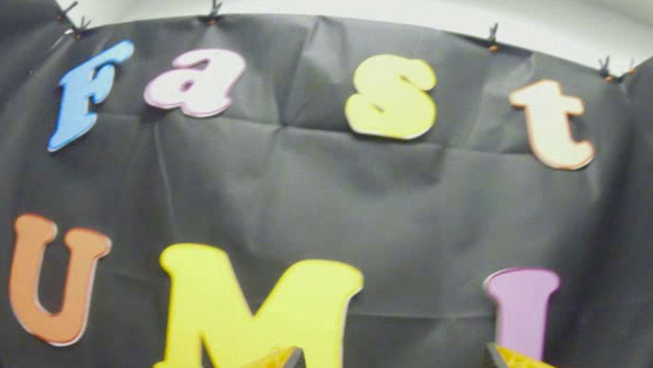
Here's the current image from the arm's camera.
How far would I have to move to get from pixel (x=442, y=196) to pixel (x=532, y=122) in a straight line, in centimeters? 45.9
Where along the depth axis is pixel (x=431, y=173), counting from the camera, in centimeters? 89.1
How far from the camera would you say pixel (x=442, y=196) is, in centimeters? 85.3
